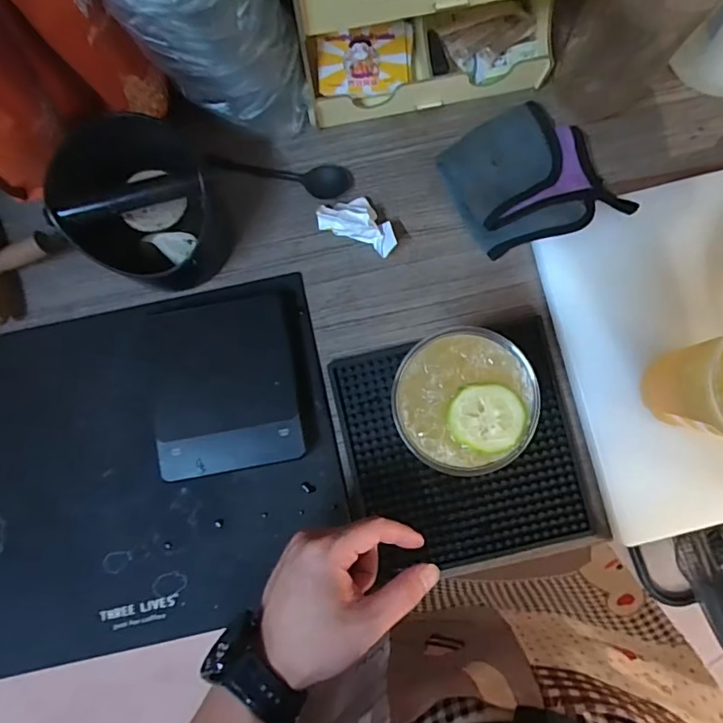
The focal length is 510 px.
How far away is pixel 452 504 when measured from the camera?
0.453 metres

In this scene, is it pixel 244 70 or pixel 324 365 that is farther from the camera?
pixel 324 365

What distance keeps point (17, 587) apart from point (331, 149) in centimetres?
50.0

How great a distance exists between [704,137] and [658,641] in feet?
1.532

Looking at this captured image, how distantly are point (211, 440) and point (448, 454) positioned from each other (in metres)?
0.212

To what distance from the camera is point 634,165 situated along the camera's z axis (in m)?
0.498

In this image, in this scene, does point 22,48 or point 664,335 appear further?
point 664,335

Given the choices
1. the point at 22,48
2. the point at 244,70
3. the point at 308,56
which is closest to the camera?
the point at 22,48

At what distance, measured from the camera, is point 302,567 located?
0.334 meters

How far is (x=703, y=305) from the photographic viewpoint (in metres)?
0.450

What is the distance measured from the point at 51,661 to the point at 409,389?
1.417 ft

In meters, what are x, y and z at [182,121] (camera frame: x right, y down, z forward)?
(-0.165, -0.221, 0.474)

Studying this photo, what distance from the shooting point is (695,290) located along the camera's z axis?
0.452 meters

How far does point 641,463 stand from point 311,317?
0.316 m

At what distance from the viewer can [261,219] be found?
1.573ft

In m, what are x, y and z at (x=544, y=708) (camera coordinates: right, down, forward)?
(0.107, 0.202, 0.300)

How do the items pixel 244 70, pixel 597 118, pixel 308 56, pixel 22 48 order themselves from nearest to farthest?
1. pixel 22 48
2. pixel 244 70
3. pixel 308 56
4. pixel 597 118

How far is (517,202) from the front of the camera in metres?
0.461

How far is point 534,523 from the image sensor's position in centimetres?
45.2

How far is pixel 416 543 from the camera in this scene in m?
0.372

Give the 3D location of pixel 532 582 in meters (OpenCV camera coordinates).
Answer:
(0.194, 0.249, 0.580)

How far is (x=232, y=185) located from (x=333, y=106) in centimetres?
11.6

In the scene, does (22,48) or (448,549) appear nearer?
(22,48)
